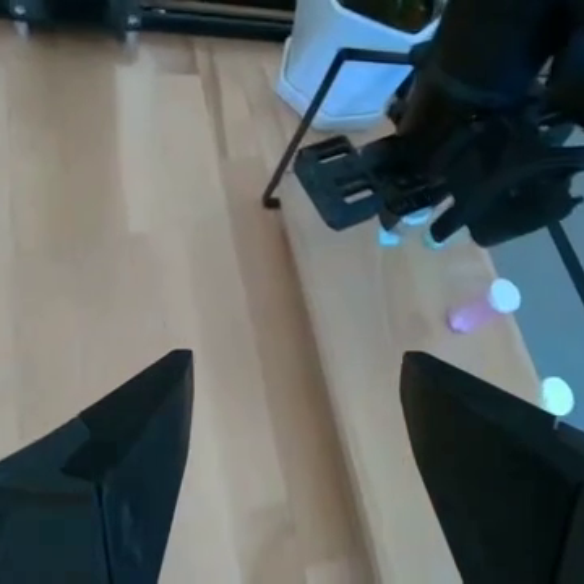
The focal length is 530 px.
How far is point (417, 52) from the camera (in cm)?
29.3
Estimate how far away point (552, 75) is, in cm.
23.5
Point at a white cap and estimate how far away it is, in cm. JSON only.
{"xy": [503, 294], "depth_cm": 40.4}
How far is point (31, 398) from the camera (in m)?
0.381
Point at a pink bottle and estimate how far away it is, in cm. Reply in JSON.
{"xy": [471, 315], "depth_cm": 43.2}
